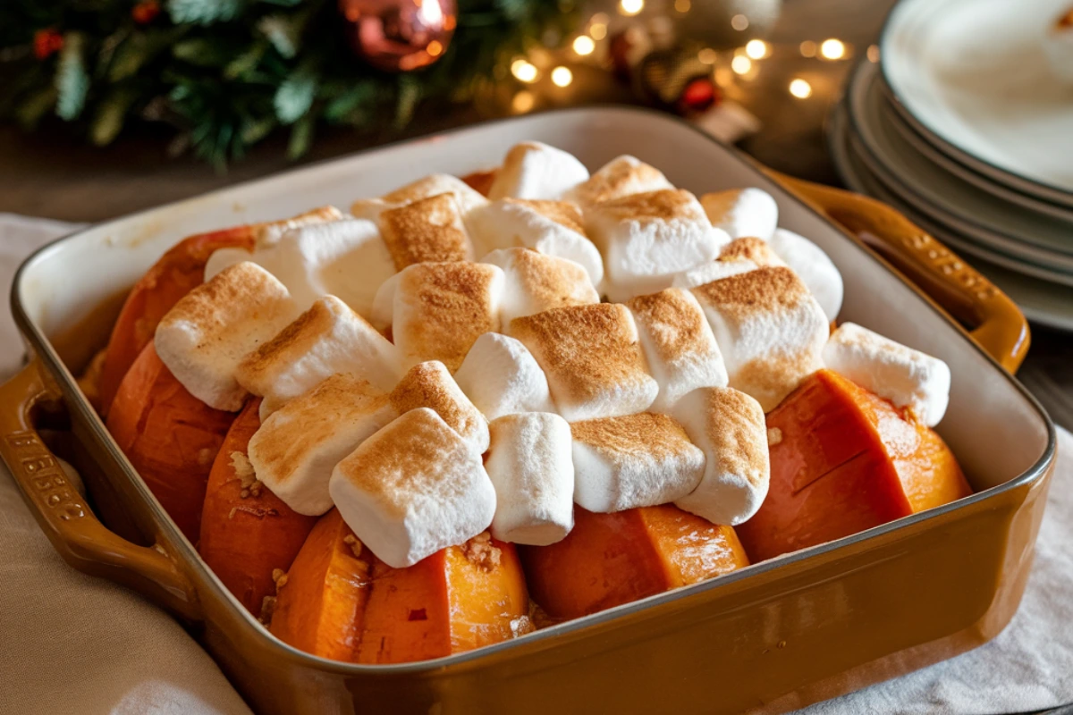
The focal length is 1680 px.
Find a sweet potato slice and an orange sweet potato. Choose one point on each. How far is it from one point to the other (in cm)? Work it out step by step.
Sweet potato slice: pixel (846, 468), depth ≈ 44.6 cm
Orange sweet potato: pixel (397, 600), depth ≈ 40.7 cm
Difference across the image ≈ 11.9 cm
Depth difference = 44.6 - 40.7 = 3.9 cm
Total distance = √(difference across the image² + depth difference²) = √(11.9² + 3.9²) = 12.5 cm
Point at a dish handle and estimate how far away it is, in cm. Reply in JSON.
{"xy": [925, 268], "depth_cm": 52.6}
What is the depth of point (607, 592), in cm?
42.2
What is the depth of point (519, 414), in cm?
42.2
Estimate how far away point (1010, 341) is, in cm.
49.3
